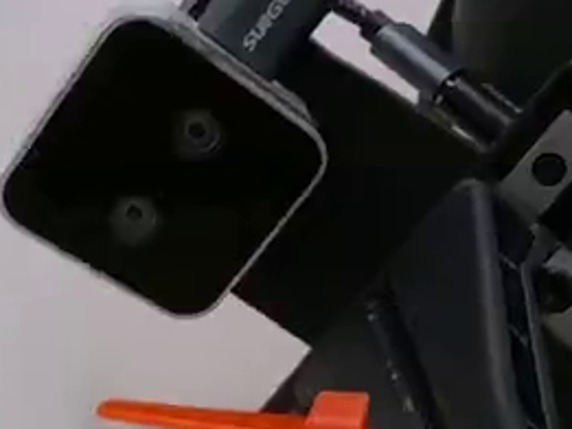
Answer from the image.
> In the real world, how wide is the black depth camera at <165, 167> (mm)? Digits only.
42
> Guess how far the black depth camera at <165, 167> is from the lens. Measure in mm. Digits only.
144
